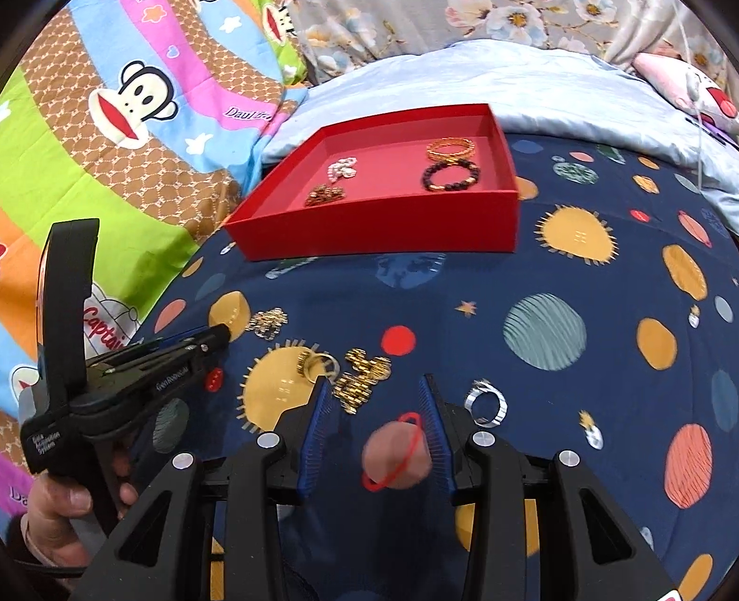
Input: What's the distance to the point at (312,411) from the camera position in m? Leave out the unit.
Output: 0.093
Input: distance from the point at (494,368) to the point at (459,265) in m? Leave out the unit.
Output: 0.075
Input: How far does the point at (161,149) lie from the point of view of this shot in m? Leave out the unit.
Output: 0.357
